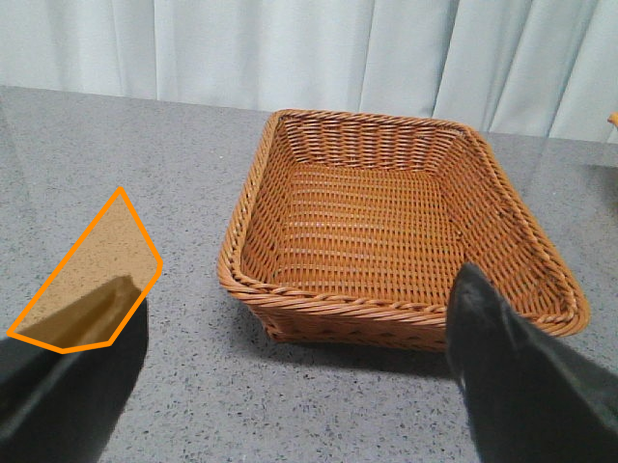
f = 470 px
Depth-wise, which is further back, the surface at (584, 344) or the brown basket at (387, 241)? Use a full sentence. Comparing the surface at (584, 344) with the brown basket at (387, 241), the object at greater depth is the brown basket at (387, 241).
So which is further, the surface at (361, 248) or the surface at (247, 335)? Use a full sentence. Checking the surface at (361, 248) against the surface at (247, 335), the farther from the camera turns out to be the surface at (361, 248).
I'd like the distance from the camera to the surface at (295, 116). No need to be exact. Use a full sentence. The surface at (295, 116) appears at a camera distance of 56 cm.
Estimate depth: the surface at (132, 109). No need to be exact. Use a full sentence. Seen from the camera, the surface at (132, 109) lies at a depth of 71 cm.
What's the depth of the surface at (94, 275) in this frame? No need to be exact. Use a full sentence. The surface at (94, 275) is at a depth of 39 cm.
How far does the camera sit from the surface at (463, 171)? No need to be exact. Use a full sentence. In this image, the depth of the surface at (463, 171) is roughly 52 cm.
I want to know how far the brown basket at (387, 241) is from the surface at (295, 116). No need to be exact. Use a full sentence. The direct distance between the brown basket at (387, 241) and the surface at (295, 116) works out to 20 cm.
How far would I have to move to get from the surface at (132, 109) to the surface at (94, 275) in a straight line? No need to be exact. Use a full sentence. A string stretched from the surface at (132, 109) to the surface at (94, 275) would measure 39 cm.
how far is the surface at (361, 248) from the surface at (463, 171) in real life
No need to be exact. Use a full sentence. The straight-line distance between the surface at (463, 171) and the surface at (361, 248) is 16 cm.
